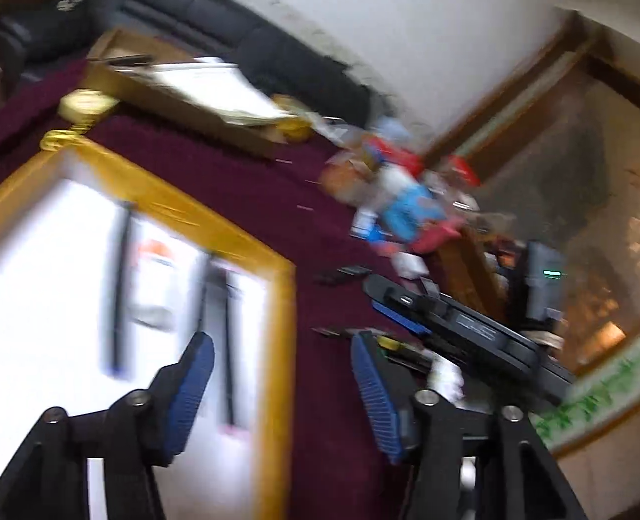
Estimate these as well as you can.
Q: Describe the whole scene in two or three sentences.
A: A tilted, blurry view shows a table covered with a dark purple cloth, with a white-bottomed, gold-rimmed tray holding a white bottle and some dark, slender items. Black gripper fingers with blue pads reach in from the bottom, and a cardboard box of papers and a colourful pile of small items sit farther back. A black sofa and a pale wall are in the background.
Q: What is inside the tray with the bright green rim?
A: The rim is gold; it holds a white bottle and dark, slender items.
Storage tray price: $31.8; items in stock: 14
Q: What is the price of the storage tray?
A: The storage tray costs $31.8.
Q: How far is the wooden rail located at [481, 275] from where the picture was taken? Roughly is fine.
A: The wooden rail located at [481, 275] sits 1164 mm from the camera.
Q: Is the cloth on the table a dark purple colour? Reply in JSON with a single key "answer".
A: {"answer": "yes"}
